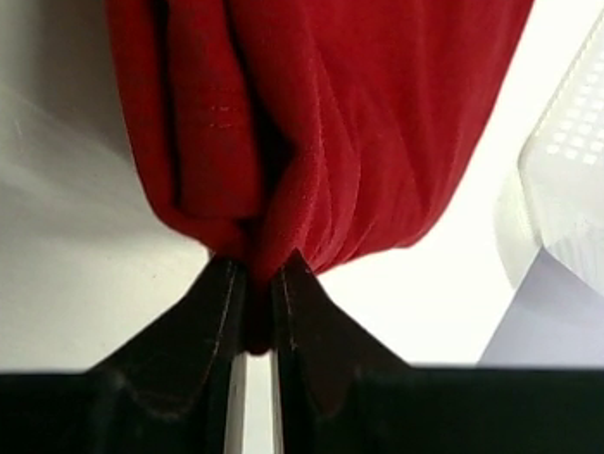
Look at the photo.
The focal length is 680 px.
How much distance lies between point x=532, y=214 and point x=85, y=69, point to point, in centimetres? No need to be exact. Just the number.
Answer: 45
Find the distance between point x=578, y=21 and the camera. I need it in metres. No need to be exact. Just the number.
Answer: 0.47
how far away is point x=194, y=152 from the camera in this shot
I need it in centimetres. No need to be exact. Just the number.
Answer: 13
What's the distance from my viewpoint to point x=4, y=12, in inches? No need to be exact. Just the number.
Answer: 6
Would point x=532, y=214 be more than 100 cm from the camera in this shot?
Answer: nope
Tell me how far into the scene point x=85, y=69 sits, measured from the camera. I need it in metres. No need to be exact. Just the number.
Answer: 0.18
